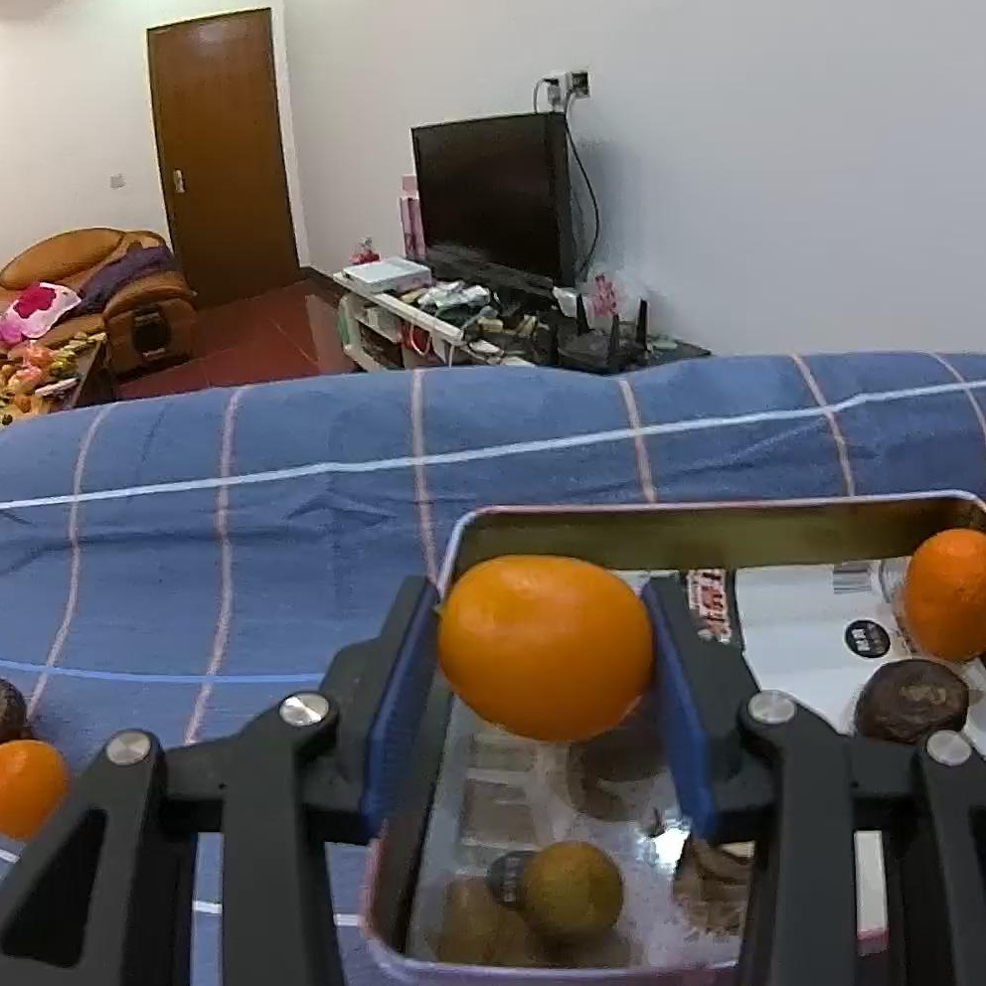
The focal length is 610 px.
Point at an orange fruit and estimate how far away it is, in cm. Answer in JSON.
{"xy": [547, 646], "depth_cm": 9.4}
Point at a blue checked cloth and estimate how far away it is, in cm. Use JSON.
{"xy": [160, 566], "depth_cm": 22.8}
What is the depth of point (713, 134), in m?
1.139
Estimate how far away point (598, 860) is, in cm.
12.0
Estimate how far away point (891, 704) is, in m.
0.148
